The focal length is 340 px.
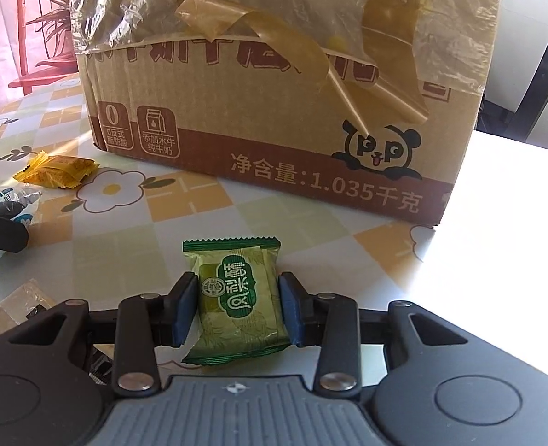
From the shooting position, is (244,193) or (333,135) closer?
(333,135)

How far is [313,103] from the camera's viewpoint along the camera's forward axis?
18.6cm

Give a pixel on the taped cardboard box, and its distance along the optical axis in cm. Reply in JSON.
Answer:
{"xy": [285, 89], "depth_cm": 18.6}

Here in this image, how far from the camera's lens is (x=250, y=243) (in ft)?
0.47

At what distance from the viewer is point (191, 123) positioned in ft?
0.73

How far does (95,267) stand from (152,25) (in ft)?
0.50

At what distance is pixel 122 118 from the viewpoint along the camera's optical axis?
23.8cm

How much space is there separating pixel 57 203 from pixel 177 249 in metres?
0.11

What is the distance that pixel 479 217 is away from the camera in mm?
223

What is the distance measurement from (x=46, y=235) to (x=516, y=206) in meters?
0.36

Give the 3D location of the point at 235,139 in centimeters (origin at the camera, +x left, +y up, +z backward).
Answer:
(2.4, 5.4, -21.9)

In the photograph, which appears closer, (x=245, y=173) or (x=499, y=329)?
(x=499, y=329)

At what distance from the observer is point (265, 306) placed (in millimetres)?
127

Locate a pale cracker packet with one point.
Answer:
(8, 312)

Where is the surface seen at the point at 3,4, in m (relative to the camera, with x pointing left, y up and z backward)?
(0.628, 0.512, -0.497)

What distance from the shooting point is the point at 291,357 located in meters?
0.13

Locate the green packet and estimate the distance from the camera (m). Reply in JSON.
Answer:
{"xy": [239, 301], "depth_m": 0.127}

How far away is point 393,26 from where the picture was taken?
0.471 feet

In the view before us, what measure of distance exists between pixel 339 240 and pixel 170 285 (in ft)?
0.33

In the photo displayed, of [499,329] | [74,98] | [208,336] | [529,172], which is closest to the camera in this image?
[208,336]
